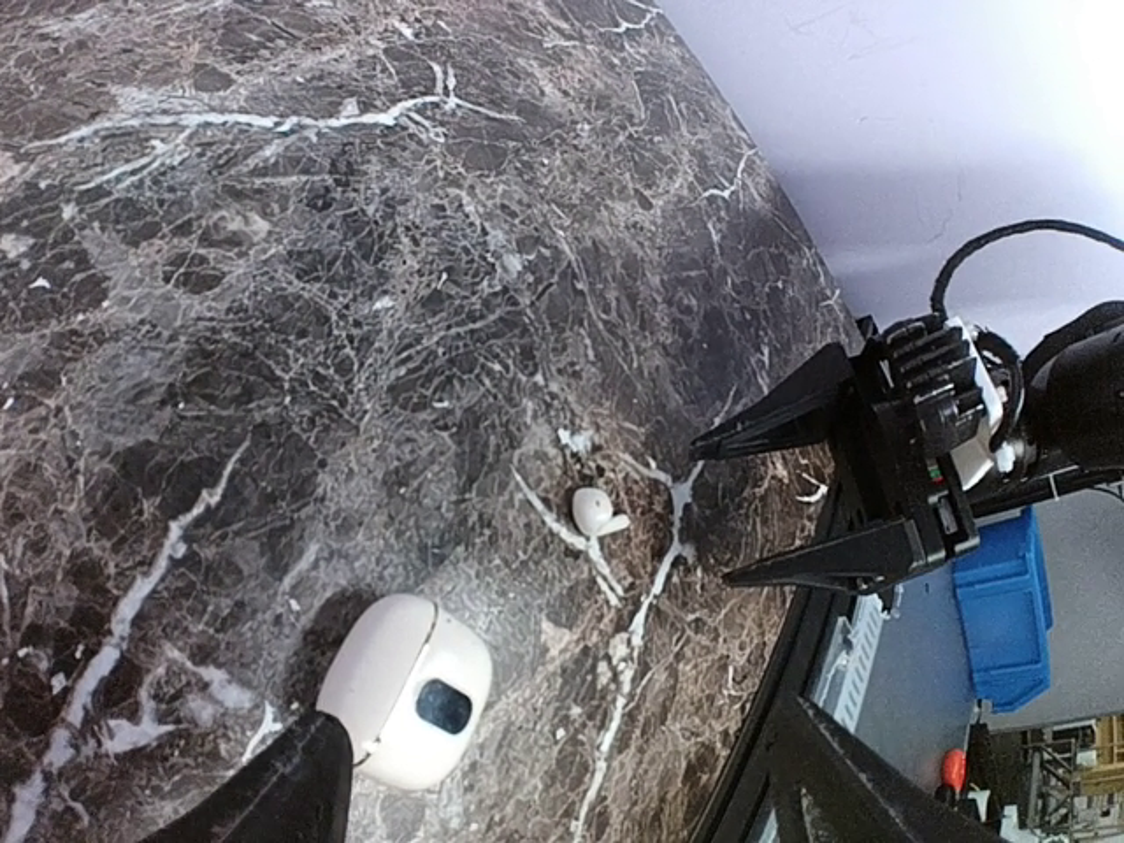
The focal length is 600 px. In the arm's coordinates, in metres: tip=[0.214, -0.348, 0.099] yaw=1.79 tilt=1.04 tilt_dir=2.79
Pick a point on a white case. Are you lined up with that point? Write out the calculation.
White case: at (408, 689)
Going straight down, the gripper lands at: (388, 712)
Offset right in the image ≈ 0.005 m
Offset up in the image ≈ 0.006 m
Image right, in the arm's axes = (cos(yaw), sin(yaw)) = (cos(1.79), sin(1.79)) = (-0.217, 0.976)
Image up, in the arm's axes = (-sin(yaw), cos(yaw)) = (-0.976, -0.217)
Move = offset right · image right + offset up · image up = 0.005 · (-0.217, 0.976) + 0.006 · (-0.976, -0.217) = (-0.007, 0.004) m
Target = tip + move = (0.214, -0.348) + (-0.007, 0.004) = (0.207, -0.344) m
Length of the move = √((-0.007)² + 0.004²) = 0.008 m
Lined up (within 0.02 m)? 0.008 < 0.02, so yes
